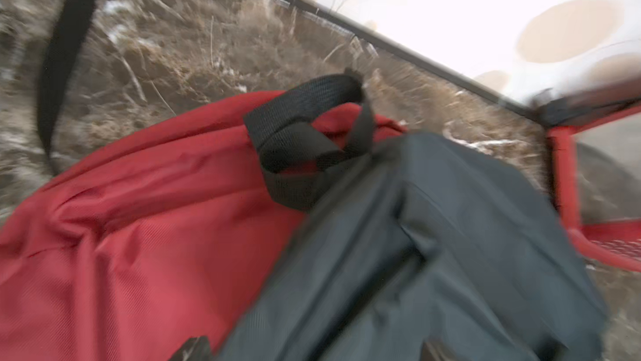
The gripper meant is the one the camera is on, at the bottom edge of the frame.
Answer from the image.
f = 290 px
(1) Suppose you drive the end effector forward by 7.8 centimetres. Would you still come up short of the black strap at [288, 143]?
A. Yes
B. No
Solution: A. Yes
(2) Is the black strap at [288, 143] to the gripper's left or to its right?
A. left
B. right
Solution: A. left
